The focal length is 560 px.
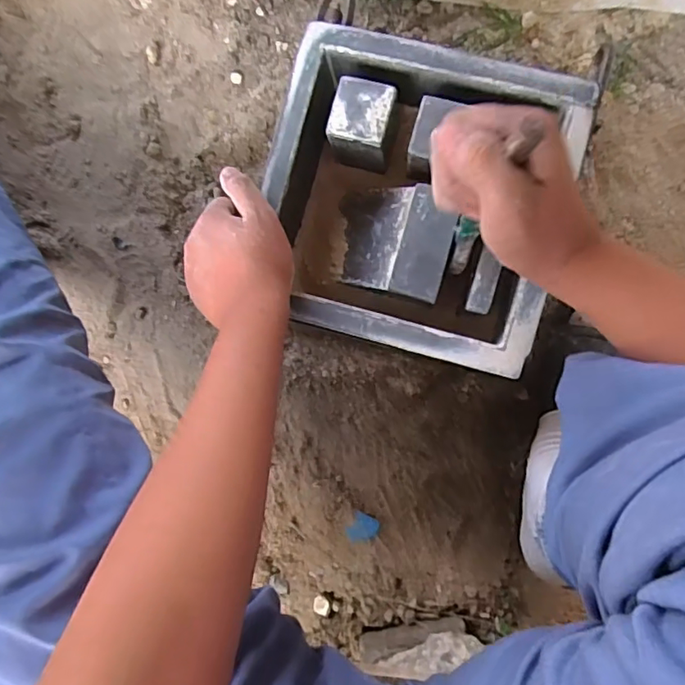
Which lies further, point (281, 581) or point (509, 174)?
point (281, 581)

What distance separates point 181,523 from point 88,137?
19.64 inches

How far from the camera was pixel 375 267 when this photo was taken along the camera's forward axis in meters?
0.481

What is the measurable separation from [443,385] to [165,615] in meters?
0.368

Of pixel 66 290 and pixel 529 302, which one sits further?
pixel 66 290

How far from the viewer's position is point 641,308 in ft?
1.025

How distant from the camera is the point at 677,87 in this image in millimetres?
540

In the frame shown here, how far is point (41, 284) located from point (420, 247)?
13.15 inches

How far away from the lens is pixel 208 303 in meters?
0.445

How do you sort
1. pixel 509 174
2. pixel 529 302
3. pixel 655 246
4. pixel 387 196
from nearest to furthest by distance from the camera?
pixel 509 174, pixel 529 302, pixel 387 196, pixel 655 246

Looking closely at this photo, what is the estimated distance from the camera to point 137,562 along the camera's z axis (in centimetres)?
25.4

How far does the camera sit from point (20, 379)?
41.6 centimetres

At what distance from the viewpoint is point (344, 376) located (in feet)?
1.873

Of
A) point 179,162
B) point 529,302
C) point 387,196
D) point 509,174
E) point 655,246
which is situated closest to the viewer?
point 509,174

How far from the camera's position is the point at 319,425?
571mm

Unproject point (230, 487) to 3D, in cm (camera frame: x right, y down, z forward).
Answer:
(-6.0, 7.8, 29.7)

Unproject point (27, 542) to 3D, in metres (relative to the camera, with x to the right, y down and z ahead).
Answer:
(-0.207, 0.132, 0.365)

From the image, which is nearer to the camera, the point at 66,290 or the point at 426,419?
the point at 426,419

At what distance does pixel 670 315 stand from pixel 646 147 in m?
0.318

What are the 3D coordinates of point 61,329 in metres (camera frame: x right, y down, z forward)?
(-0.239, -0.011, 0.473)

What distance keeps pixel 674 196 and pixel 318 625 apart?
0.556m

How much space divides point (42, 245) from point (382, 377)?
397 millimetres

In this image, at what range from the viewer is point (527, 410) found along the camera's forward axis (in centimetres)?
53.7
